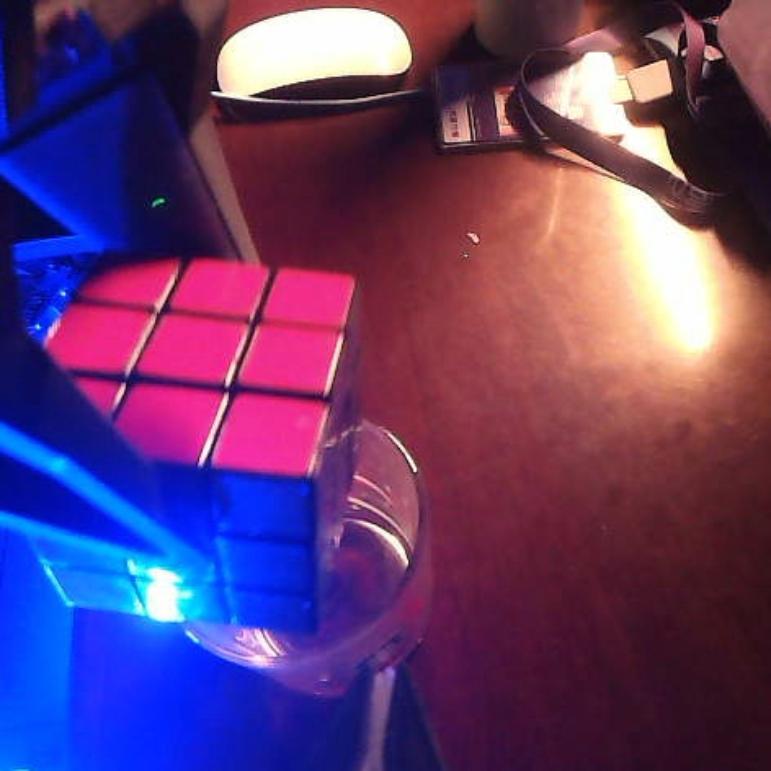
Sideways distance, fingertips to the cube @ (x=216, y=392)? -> I'd say 3.7 cm left.
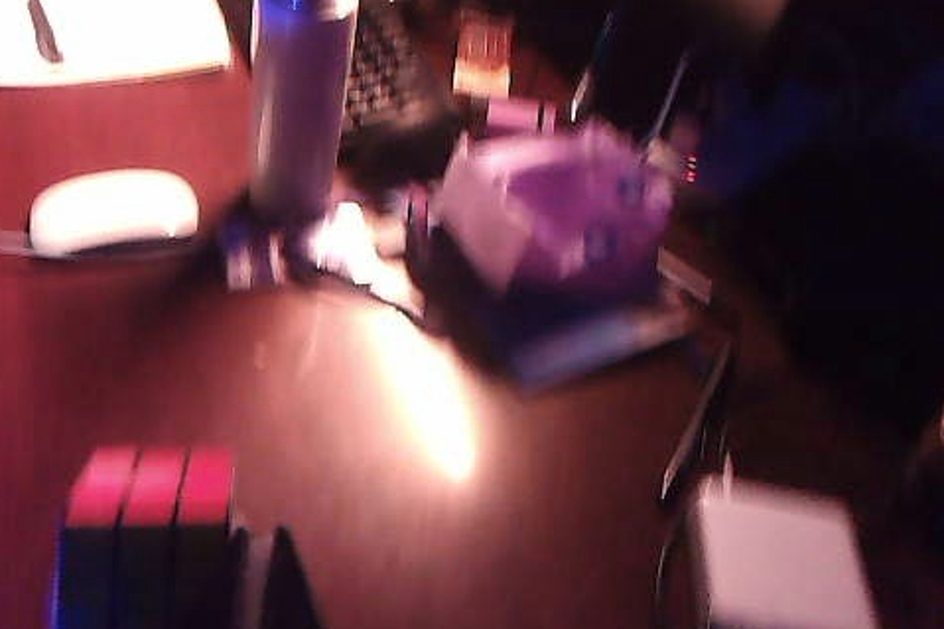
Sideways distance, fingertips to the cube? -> I'd say 6.2 cm left.
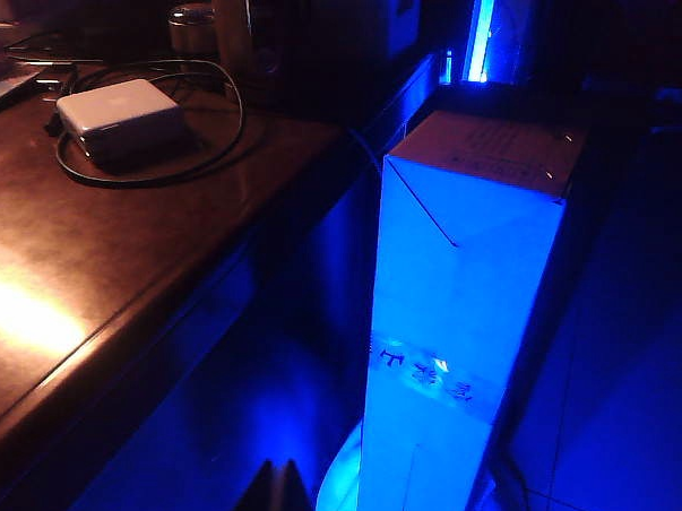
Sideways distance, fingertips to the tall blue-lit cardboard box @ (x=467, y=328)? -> I'd say 10.8 cm right.
